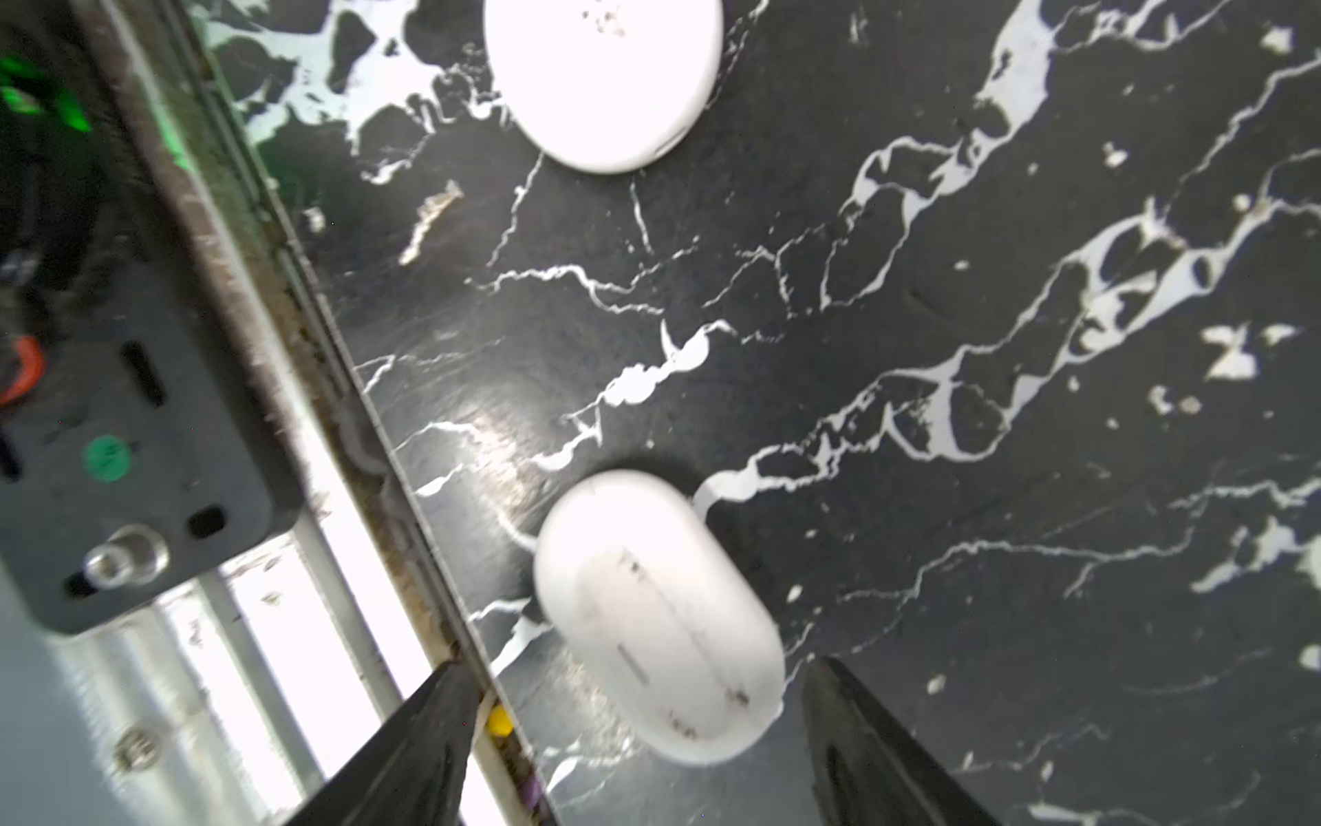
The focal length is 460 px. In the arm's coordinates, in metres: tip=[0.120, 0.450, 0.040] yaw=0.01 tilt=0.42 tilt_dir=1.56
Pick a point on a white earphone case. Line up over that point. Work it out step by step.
White earphone case: at (658, 614)
Where the gripper would land: (643, 672)
Gap right in the picture ≈ 0.003 m
Gap up in the picture ≈ 0.012 m
Picture right, in the arm's axes = (cos(yaw), sin(yaw)) = (cos(0.01), sin(0.01)) = (1.000, 0.010)
Picture up, in the arm's axes = (-sin(yaw), cos(yaw)) = (-0.010, 1.000)
Move = gap right * picture right + gap up * picture up = 0.003 * (1.000, 0.010) + 0.012 * (-0.010, 1.000) = (0.003, 0.012) m
Goal = tip + move = (0.120, 0.450) + (0.003, 0.012) = (0.123, 0.462) m
Distance to move = sqrt(0.003^2 + 0.012^2) = 0.012 m
Already lined up (within 0.02 m)? 0.012 < 0.02, so yes
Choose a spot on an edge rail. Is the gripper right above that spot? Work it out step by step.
Edge rail: at (342, 430)
Where the gripper would land: (643, 672)
Gap right in the picture ≈ -0.078 m
Gap up in the picture ≈ 0.047 m
Picture right, in the arm's axes = (cos(yaw), sin(yaw)) = (cos(0.01), sin(0.01)) = (1.000, 0.010)
Picture up, in the arm's axes = (-sin(yaw), cos(yaw)) = (-0.010, 1.000)
Move = gap right * picture right + gap up * picture up = -0.078 * (1.000, 0.010) + 0.047 * (-0.010, 1.000) = (-0.078, 0.046) m
Goal = tip + move = (0.120, 0.450) + (-0.078, 0.046) = (0.042, 0.496) m
Distance to move = sqrt((-0.078)^2 + 0.046^2) = 0.091 m
Lined up (within 0.02 m)? 0.091 >= 0.02, so no
